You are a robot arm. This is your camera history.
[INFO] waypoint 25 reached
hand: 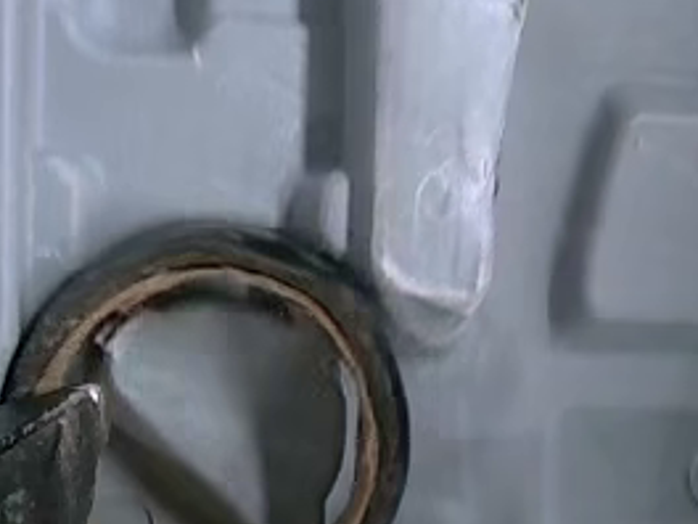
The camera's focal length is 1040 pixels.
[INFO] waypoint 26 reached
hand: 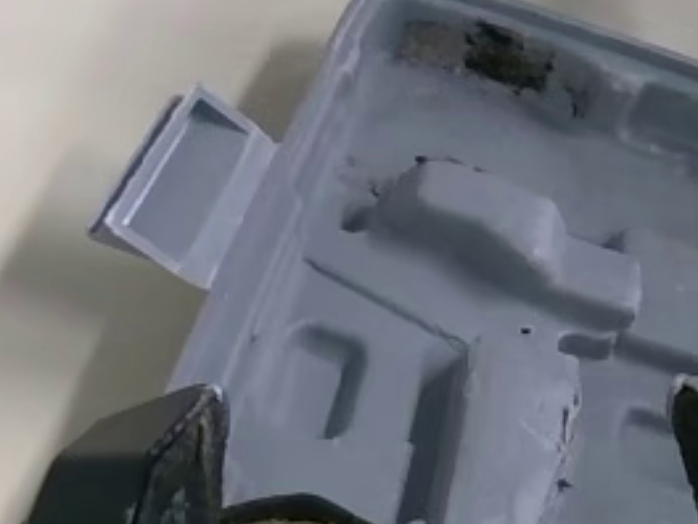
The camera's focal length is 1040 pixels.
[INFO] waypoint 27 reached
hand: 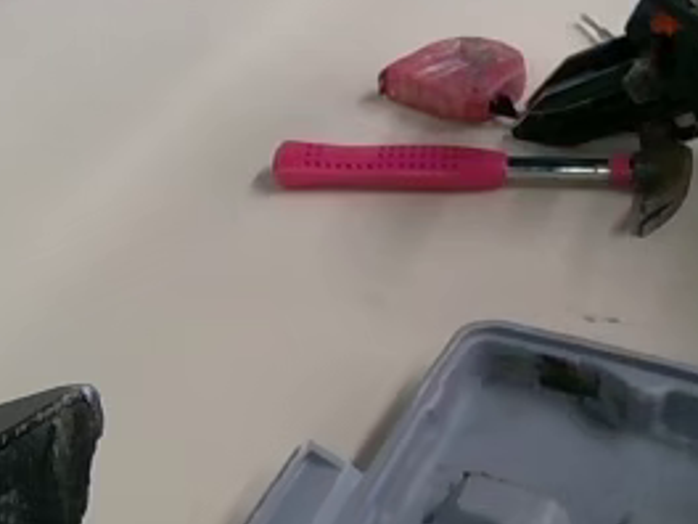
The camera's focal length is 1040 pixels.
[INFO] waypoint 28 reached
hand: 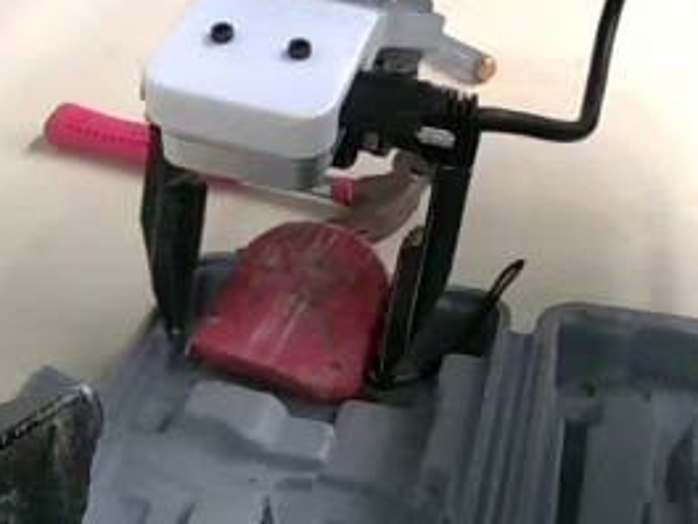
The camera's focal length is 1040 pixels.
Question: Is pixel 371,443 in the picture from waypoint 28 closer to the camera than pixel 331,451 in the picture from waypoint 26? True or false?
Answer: False

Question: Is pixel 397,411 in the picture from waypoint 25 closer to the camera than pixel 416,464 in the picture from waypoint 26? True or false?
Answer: True

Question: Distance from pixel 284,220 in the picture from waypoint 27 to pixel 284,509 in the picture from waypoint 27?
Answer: 172 millimetres

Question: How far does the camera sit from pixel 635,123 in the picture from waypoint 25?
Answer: 123 millimetres

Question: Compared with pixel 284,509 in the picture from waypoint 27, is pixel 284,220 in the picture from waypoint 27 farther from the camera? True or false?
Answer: True

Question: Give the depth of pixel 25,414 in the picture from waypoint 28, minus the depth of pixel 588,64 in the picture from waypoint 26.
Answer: -159 millimetres

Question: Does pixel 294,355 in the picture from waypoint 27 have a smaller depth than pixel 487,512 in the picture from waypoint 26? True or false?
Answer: False

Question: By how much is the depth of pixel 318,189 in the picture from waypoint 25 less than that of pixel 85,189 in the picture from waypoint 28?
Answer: 335 millimetres

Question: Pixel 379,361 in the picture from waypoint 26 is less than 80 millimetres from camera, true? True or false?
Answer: False

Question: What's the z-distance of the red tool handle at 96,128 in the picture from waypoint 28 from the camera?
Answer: 465 millimetres

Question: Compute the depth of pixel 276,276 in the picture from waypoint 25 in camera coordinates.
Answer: 106 millimetres

